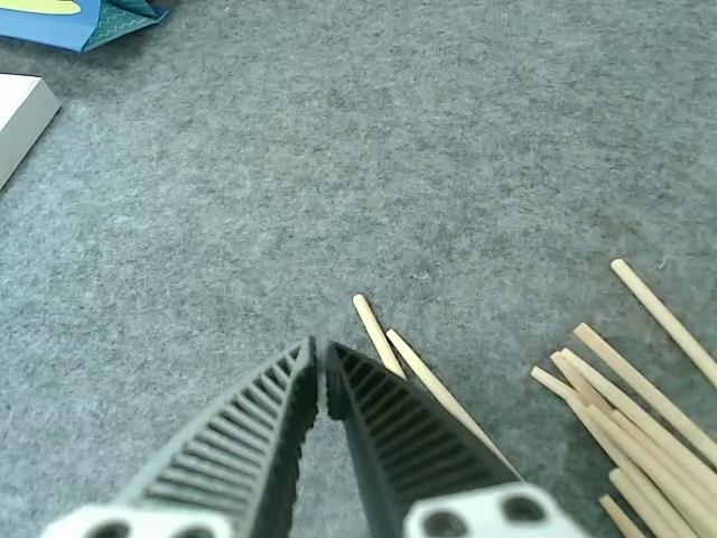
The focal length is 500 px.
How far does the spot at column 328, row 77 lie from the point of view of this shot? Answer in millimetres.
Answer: The depth of the spot at column 328, row 77 is 310 millimetres.
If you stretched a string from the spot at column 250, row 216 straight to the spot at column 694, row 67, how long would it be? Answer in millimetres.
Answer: The actual distance between the spot at column 250, row 216 and the spot at column 694, row 67 is close to 255 millimetres.
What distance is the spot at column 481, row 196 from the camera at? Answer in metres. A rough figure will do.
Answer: Looking through the camera, the spot at column 481, row 196 is about 0.25 metres away.
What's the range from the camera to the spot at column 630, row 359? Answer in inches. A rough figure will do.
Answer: Along the camera's viewing axis, the spot at column 630, row 359 is 8 inches out.
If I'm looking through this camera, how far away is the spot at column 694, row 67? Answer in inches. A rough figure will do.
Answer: From the lens, the spot at column 694, row 67 is about 11 inches away.
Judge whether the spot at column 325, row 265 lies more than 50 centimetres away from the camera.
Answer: no
